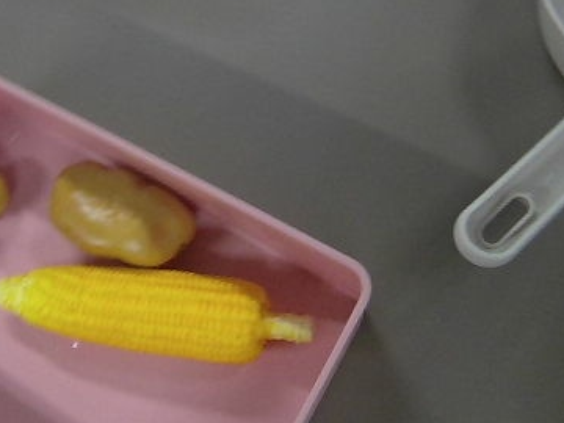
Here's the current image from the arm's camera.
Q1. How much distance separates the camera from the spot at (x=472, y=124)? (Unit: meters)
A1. It's roughly 0.501 meters from the lens.

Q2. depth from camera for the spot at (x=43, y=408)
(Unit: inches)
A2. Its depth is about 18.4 inches.

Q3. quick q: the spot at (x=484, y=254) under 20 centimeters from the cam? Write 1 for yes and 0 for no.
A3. 0

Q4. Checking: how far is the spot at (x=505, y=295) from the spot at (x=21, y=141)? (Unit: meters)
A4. I'd say 0.348 meters.

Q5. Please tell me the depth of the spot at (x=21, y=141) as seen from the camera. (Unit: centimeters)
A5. The camera is 52.0 centimeters from the spot at (x=21, y=141).

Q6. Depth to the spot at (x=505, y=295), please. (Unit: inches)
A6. It's 18.4 inches away.

